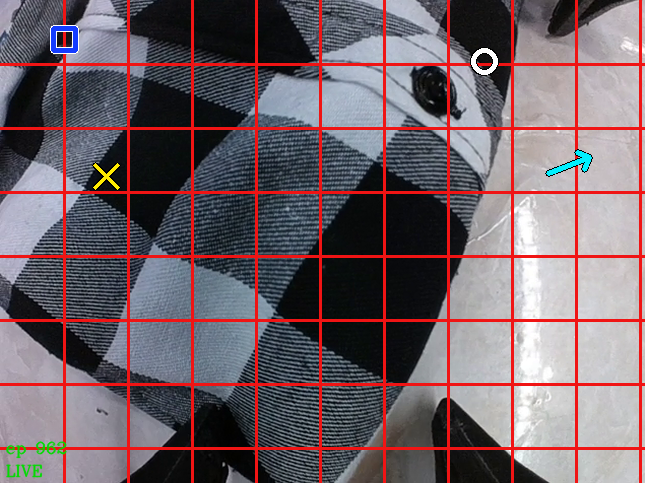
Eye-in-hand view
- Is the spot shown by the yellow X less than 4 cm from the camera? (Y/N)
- N.
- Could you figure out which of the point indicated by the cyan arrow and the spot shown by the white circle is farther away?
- The point indicated by the cyan arrow.
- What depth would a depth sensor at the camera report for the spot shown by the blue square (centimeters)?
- 10.0 cm.
